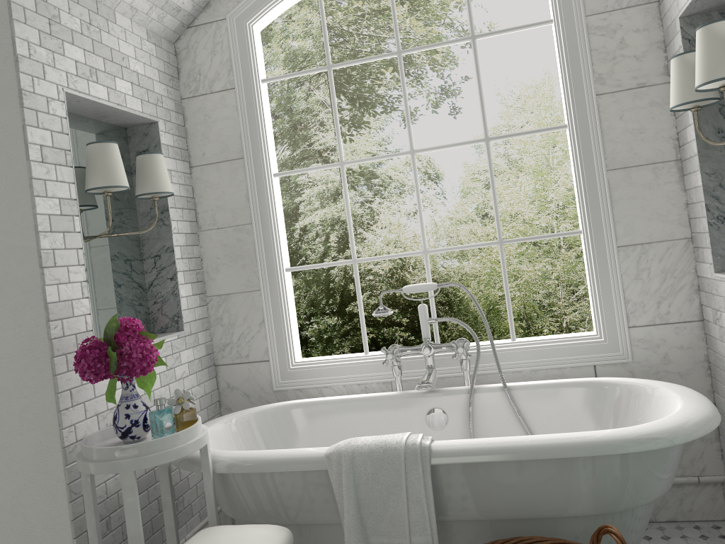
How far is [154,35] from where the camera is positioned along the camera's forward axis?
3.32 m

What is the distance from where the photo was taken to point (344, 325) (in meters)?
8.61

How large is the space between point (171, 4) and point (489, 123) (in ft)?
18.1

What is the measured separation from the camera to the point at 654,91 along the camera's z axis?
293 centimetres

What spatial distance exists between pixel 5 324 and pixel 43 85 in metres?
0.93

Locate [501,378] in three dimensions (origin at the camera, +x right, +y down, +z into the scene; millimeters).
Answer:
(631, 603, 2844)

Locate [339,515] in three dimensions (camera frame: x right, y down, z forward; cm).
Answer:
(-8, 97, 226)

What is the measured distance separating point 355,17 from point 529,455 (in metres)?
7.54

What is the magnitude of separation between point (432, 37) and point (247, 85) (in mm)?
5424

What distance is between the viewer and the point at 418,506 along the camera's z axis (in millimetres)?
2053

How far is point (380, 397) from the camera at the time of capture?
2.98m

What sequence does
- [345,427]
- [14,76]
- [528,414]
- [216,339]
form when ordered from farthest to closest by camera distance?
[216,339] > [345,427] > [528,414] > [14,76]

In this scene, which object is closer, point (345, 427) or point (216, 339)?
point (345, 427)

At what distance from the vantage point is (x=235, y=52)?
3428 millimetres

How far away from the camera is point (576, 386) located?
276cm

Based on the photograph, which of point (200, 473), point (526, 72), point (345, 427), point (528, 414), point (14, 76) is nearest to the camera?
point (14, 76)

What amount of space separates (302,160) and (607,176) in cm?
613

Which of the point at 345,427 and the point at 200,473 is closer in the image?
the point at 345,427

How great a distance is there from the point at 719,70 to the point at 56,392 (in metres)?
2.58

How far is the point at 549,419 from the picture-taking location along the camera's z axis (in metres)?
2.77

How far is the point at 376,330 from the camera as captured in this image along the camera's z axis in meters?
8.50

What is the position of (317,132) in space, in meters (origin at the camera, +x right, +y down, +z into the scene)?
(-0.62, -1.56, 8.66)

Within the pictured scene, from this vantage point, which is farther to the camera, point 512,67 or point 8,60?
point 512,67
